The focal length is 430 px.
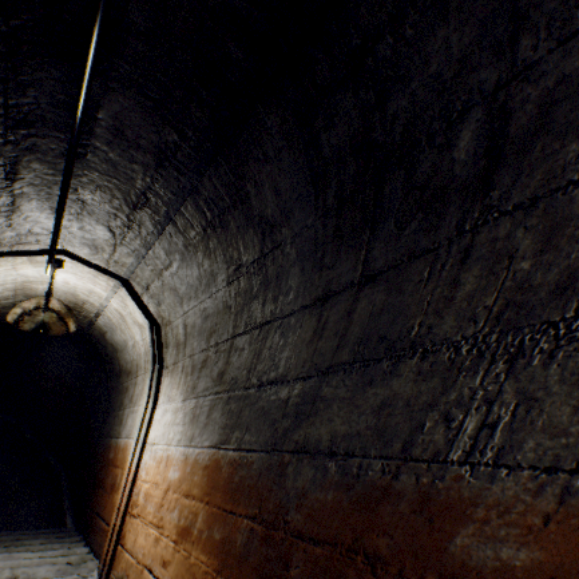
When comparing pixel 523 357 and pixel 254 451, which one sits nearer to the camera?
pixel 523 357

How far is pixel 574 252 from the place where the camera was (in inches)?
35.5

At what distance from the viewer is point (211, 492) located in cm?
211

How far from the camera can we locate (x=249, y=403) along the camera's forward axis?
76.7 inches

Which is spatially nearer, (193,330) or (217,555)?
(217,555)

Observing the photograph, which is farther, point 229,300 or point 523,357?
point 229,300

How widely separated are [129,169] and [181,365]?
4.67ft

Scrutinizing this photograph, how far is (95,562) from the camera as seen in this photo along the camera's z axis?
155 inches

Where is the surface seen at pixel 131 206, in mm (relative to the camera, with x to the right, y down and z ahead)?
(-817, -423, 2154)

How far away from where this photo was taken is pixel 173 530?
8.08 ft

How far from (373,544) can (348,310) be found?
27.3 inches

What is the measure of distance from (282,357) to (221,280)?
25.2 inches

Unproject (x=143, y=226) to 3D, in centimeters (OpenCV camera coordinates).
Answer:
(-80, -34, 229)

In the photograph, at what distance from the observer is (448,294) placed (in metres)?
1.13

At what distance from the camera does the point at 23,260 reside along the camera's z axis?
2.89m

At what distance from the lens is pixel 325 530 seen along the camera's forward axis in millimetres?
1356

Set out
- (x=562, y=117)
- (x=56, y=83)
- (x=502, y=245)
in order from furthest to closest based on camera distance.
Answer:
(x=56, y=83), (x=502, y=245), (x=562, y=117)

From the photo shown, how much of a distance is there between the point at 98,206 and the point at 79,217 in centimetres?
20

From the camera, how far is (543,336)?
36.3 inches

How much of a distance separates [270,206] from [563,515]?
51.0 inches

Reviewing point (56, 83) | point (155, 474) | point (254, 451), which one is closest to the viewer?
point (56, 83)

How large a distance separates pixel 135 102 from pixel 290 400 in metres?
1.25

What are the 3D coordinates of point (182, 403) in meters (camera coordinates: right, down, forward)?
(-0.71, 0.75, 2.72)
